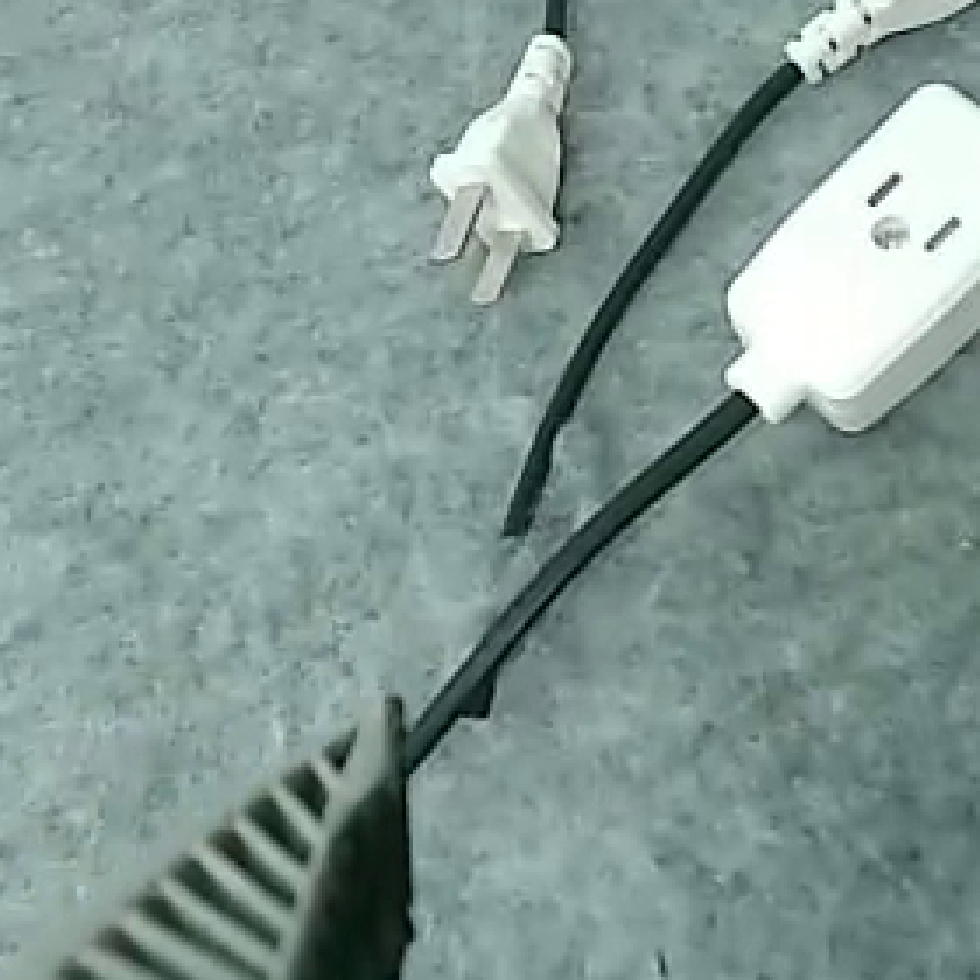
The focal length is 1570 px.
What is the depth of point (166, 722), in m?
0.267
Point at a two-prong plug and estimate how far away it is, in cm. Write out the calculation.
Location: (502, 183)
Edges: (436, 163), (561, 173)
Size in pixels = √((561 − 436)² + (173 − 163)²) = 125 px
Real size ≈ 2.3 cm
Distance = focal length × real size / size in pixels = 1570 × 2.3 / 125 = 28.9 cm
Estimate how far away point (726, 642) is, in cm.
24.6
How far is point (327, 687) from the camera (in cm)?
26.2
